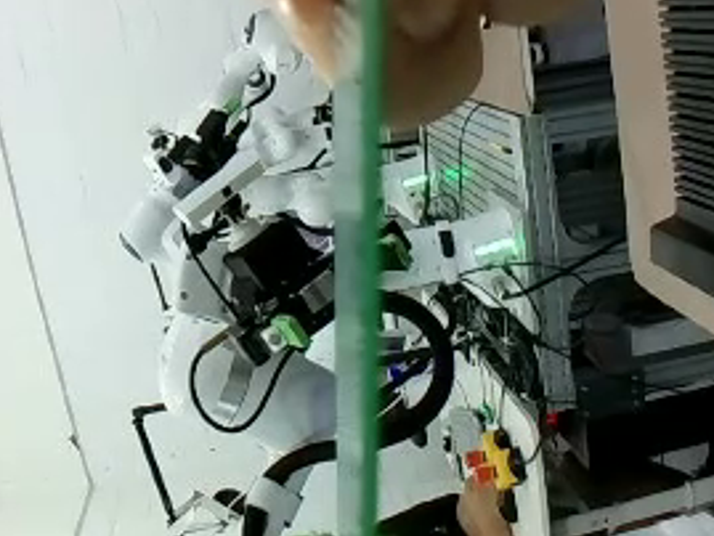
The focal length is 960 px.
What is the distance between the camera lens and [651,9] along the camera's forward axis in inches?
28.17

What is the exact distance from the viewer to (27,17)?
4.360 metres

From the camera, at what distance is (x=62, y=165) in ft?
15.213

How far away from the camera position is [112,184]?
4720 millimetres

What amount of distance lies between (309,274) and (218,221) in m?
0.094

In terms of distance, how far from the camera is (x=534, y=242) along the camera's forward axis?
5.866 feet

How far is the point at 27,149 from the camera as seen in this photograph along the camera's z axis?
4569 mm

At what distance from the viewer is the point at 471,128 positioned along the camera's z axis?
2.083 meters

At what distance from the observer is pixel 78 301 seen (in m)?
4.889

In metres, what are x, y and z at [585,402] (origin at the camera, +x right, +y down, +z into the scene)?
(0.469, 0.271, 1.905)

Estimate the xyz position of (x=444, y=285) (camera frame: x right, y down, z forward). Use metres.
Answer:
(0.172, 0.033, 1.870)

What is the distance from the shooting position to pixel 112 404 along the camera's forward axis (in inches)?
201.85

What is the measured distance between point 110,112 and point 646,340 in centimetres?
330.0

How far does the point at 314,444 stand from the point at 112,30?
4.013 meters

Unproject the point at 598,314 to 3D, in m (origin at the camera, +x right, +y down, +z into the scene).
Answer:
(0.591, 0.109, 2.285)

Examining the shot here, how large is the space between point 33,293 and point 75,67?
3.966 ft
